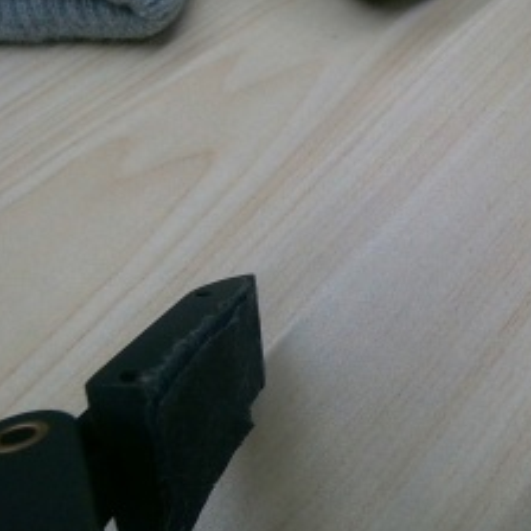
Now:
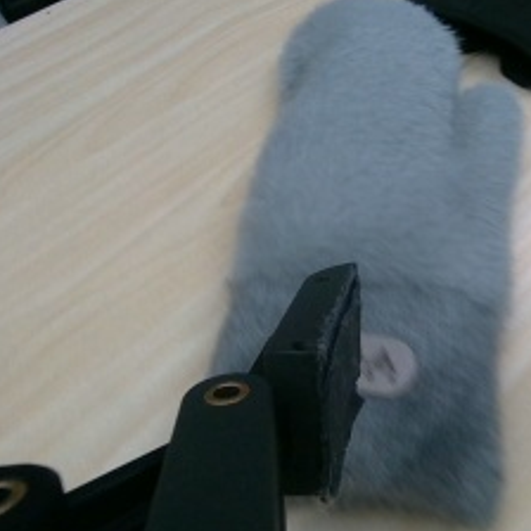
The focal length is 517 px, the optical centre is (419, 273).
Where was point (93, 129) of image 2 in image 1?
out of view
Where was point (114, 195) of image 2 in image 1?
out of view
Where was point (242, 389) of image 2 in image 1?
on the gripper
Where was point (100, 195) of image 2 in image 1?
out of view
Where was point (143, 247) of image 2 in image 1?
out of view
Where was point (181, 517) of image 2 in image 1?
on the gripper
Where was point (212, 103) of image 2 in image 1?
out of view
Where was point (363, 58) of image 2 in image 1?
out of view
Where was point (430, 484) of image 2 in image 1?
out of view
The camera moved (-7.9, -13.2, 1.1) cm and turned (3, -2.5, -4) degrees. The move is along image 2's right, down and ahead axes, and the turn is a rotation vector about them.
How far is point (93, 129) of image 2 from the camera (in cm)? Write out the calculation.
Same point in image 1: out of view, so can't triangulate
Depth by eye: about 22.5 cm
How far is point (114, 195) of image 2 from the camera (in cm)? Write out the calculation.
Same point in image 1: out of view, so can't triangulate
Depth by eye: about 20.7 cm
